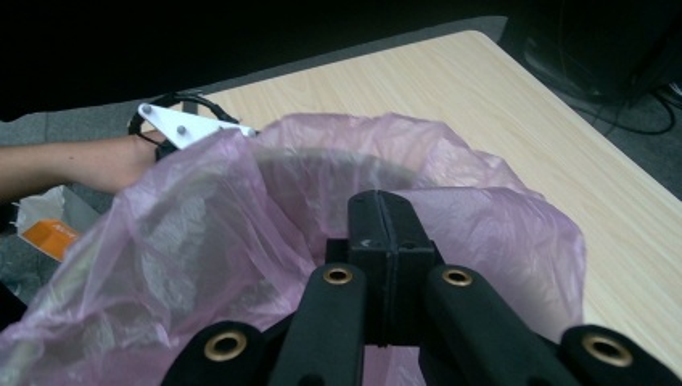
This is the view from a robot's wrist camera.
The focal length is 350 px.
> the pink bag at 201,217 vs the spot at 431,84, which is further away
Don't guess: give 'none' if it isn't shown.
I think the spot at 431,84.
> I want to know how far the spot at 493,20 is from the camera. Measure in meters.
Looks like 1.627m.
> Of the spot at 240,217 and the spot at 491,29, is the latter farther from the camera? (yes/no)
Yes
